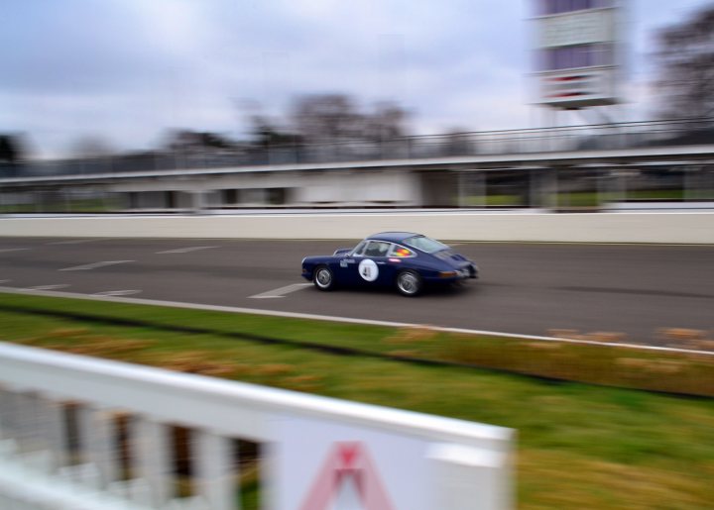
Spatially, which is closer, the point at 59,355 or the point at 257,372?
the point at 59,355

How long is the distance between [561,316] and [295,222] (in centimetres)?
1673

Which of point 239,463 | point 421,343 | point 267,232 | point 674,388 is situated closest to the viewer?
point 239,463

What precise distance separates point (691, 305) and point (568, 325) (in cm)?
286

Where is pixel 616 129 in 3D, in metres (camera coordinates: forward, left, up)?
(25.28, -11.34, 5.51)

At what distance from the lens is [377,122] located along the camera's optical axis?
6225 centimetres

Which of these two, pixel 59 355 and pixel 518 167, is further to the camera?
pixel 518 167

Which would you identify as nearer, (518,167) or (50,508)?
(50,508)

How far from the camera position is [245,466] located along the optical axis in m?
2.87

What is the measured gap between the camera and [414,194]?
32.4m

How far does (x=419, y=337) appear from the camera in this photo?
24.3 feet

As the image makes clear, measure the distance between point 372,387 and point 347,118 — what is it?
202 feet

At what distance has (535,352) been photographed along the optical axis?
6352mm

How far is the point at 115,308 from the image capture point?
10297 mm

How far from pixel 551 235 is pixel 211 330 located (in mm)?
14940

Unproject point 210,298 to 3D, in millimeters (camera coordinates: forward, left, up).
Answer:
(11953, 3025, -902)

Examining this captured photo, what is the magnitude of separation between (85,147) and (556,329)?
5442cm

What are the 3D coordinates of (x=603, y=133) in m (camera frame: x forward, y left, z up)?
(25.53, -10.88, 5.39)

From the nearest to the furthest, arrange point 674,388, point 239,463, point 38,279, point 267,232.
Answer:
1. point 239,463
2. point 674,388
3. point 38,279
4. point 267,232

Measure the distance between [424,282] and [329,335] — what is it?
4030 millimetres

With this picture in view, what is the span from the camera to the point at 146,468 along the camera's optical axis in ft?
8.87

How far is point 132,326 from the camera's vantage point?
8.70 m

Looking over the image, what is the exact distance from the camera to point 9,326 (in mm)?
9062
